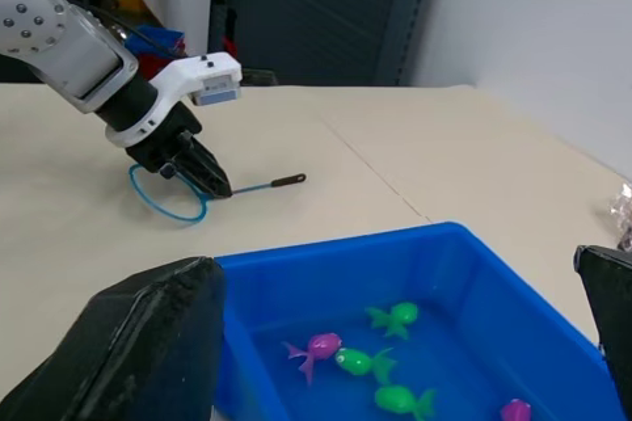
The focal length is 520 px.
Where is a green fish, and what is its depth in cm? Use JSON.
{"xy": [396, 399], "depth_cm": 30.0}
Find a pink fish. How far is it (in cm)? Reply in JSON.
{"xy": [515, 416], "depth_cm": 30.8}
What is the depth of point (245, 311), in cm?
31.5
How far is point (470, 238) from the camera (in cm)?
36.4
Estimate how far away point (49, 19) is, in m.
0.33
